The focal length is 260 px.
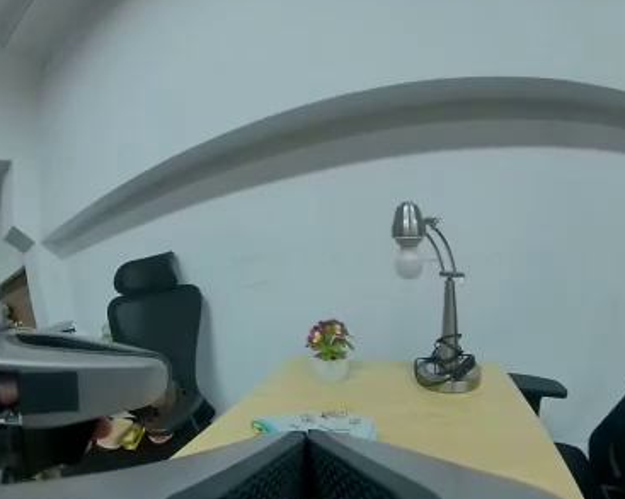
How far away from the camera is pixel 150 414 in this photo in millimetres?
814

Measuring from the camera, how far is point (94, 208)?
1.165m

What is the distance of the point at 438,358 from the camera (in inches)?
20.73

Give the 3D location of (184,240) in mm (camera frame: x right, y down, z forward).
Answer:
(-571, -53, 1095)

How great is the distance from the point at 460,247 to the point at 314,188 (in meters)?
0.531

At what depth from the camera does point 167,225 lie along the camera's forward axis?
3.697ft

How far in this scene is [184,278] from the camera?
3.597ft

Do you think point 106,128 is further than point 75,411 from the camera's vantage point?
Yes

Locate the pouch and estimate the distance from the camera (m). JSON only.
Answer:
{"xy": [312, 423], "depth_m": 0.313}

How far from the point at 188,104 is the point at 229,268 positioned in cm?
66.8

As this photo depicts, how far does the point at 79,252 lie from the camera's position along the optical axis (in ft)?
4.578

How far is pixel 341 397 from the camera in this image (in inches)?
19.36

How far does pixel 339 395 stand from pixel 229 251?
0.732 meters

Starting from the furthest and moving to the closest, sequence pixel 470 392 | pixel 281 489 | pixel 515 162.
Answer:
pixel 515 162 → pixel 470 392 → pixel 281 489

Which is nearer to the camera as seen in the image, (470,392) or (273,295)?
(470,392)

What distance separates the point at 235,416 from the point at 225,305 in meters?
0.633

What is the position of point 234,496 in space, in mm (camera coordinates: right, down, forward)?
(-21, 65, 47)

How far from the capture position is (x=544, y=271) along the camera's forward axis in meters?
0.688
